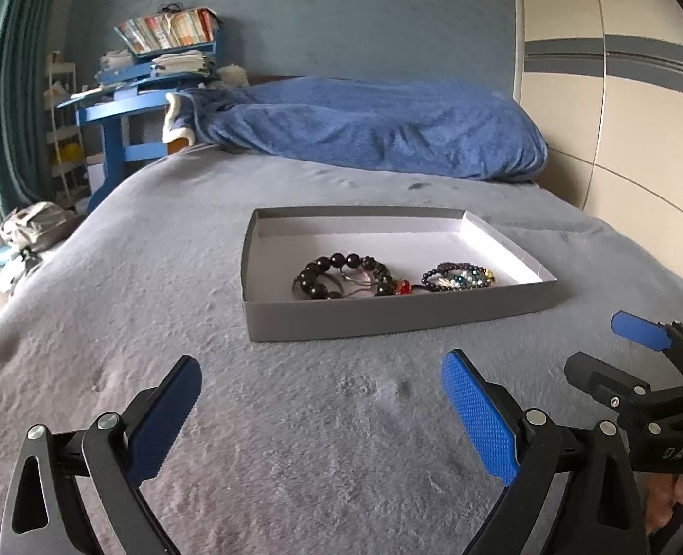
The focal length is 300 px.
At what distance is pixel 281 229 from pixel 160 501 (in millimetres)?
307

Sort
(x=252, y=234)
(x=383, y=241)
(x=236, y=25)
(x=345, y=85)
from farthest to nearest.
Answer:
(x=236, y=25)
(x=345, y=85)
(x=383, y=241)
(x=252, y=234)

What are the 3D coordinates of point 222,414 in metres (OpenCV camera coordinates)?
(-0.066, 0.078, 0.148)

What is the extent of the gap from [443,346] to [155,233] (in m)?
0.36

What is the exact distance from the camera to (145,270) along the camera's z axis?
25.6cm

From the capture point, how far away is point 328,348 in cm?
20.5

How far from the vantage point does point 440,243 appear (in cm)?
37.1

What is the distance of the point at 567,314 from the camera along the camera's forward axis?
0.846 ft

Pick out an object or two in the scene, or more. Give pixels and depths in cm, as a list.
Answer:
- grey blanket [129, 320]: 19.6 cm
- grey tray [394, 314]: 21.0 cm

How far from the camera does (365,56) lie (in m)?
1.40

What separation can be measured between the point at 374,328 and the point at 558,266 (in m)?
0.34

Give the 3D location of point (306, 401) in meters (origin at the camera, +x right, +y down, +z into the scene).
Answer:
(-0.020, 0.073, 0.165)

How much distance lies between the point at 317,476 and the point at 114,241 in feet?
1.14

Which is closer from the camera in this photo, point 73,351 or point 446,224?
point 73,351

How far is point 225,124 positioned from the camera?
0.82 metres

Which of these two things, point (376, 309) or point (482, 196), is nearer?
point (376, 309)

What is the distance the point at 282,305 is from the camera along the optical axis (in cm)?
18.6

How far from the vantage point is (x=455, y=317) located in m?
0.23
